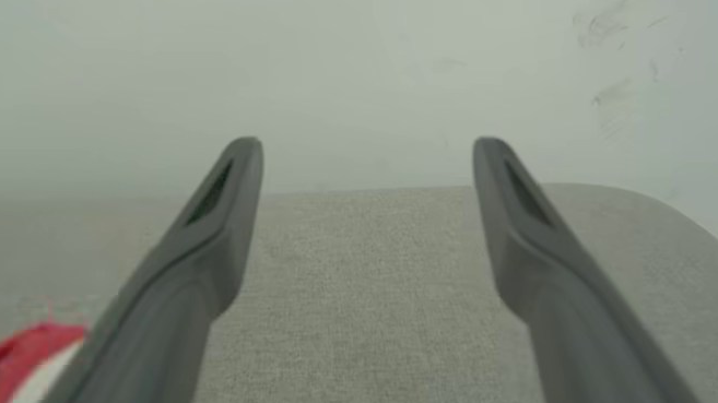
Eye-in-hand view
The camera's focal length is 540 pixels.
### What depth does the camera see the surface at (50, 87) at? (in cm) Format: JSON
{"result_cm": 56.6}

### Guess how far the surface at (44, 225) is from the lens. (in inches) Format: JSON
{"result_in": 16.2}

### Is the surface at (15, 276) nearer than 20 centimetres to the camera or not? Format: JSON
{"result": false}

